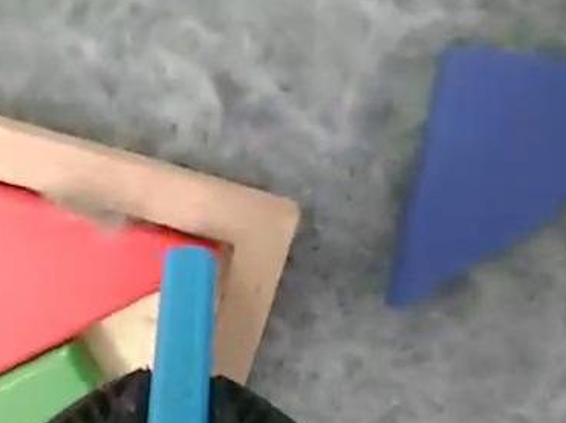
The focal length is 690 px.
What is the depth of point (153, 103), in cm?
13.0
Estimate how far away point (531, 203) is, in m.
0.127
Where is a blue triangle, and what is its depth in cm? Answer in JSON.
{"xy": [526, 132], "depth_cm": 12.3}
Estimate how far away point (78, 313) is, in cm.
13.5
